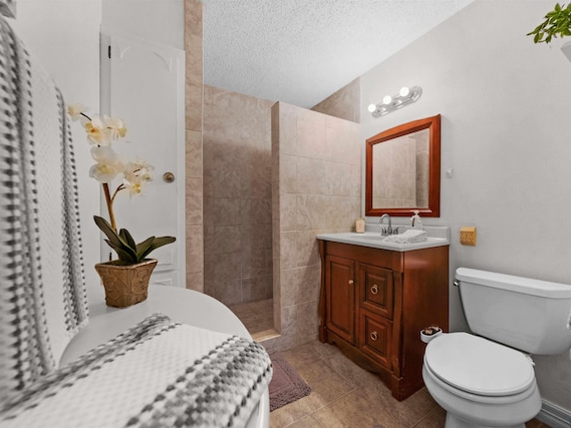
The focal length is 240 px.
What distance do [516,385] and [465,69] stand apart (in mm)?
1708

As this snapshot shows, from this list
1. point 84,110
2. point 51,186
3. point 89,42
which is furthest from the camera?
point 89,42

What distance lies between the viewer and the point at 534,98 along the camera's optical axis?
122cm

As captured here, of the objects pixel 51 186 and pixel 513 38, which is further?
pixel 513 38

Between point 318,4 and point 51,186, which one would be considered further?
point 318,4

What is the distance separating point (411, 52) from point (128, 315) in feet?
7.61

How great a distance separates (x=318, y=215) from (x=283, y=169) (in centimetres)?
47

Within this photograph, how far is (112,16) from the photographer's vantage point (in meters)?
1.24

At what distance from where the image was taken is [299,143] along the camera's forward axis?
75.4 inches

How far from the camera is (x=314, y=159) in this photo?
1.98 metres

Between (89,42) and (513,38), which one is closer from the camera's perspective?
(89,42)

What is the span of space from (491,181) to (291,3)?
1604 mm

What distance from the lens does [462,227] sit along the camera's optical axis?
1.51 m

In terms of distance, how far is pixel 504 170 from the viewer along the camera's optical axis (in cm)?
133

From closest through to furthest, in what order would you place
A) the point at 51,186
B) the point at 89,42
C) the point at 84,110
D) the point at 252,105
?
the point at 51,186 → the point at 84,110 → the point at 89,42 → the point at 252,105

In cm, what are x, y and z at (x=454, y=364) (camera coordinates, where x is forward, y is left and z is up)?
(100, -71, -64)

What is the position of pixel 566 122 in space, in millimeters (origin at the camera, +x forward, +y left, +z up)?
(1126, -1357, 440)

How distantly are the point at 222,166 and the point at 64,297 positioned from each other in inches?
92.3

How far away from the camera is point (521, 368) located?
95cm

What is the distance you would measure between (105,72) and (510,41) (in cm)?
212

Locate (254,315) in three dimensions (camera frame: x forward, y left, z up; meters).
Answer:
(2.41, 0.30, -1.00)

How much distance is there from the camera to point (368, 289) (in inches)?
61.5

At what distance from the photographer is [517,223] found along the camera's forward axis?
1.28m
